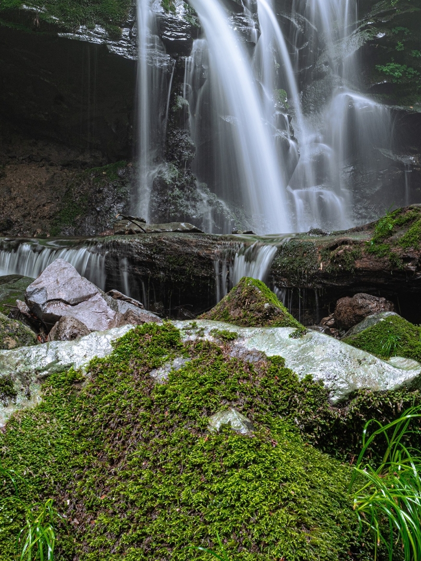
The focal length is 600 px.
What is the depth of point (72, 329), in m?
4.22
